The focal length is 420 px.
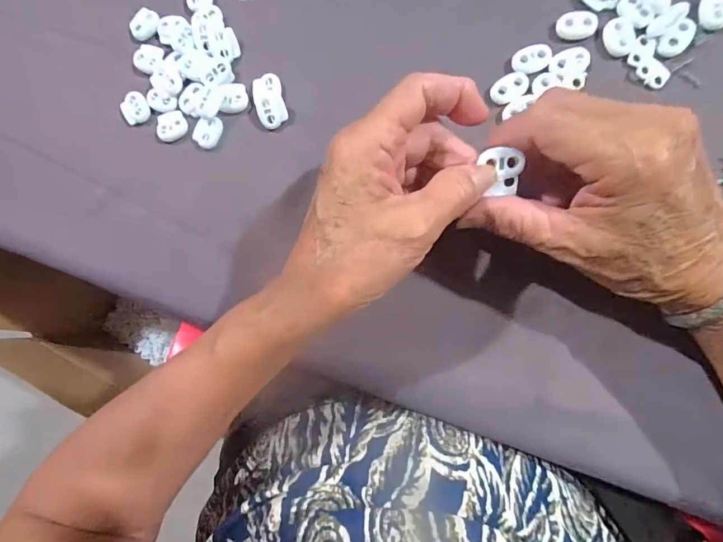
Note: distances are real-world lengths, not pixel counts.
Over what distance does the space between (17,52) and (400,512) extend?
71.7 centimetres

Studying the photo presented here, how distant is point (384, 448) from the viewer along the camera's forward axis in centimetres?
26.9

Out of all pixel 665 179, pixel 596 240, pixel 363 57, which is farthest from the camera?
pixel 363 57

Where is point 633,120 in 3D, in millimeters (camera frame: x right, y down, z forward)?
(110, -61, 189)

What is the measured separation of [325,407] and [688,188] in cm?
24.7

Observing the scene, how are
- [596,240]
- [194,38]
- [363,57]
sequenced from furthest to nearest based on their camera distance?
[363,57], [194,38], [596,240]

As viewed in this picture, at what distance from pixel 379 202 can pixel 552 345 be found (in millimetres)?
145

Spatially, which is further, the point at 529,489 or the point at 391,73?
the point at 391,73

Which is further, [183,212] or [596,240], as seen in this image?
[183,212]

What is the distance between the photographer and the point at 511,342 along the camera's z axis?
26.2 cm

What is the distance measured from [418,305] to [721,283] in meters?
0.142

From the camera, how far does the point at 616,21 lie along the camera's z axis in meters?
0.276

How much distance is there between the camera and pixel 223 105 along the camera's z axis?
28.5 centimetres

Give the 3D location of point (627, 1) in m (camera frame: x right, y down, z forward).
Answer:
(0.155, -0.158, 0.276)

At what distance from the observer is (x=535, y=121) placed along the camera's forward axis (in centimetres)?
20.5

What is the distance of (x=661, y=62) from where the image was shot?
0.904 ft

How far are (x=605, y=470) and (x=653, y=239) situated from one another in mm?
145

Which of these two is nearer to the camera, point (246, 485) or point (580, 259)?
point (580, 259)

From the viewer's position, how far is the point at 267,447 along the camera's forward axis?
30.7cm

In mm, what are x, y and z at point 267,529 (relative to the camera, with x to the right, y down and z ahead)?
(-57, 156, 241)

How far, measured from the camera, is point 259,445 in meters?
0.309

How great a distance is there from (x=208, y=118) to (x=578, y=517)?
1.145 feet

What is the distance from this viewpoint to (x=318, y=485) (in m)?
0.255
